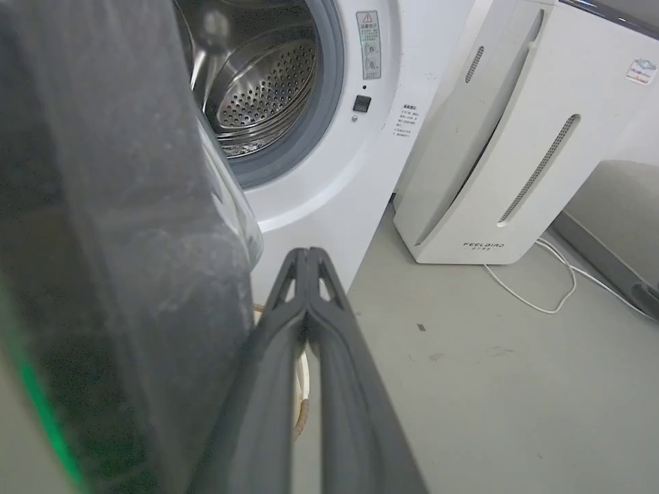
From the viewpoint of this photo, pixel (383, 264) is 980 mm away.
Measured from the camera, pixel (515, 81) is 689 mm away.
By my estimate, pixel (568, 62) is 644 mm from the camera.
The z-distance from the camera to pixel (609, 251) is 1227 mm.
Pixel (649, 387) has a depth from the camera of 878 mm.
Seen from the camera, pixel (460, 276) lies at a depth of 1027 mm.
The segment joining pixel (609, 251) and pixel (590, 295) has a length of 234 mm.
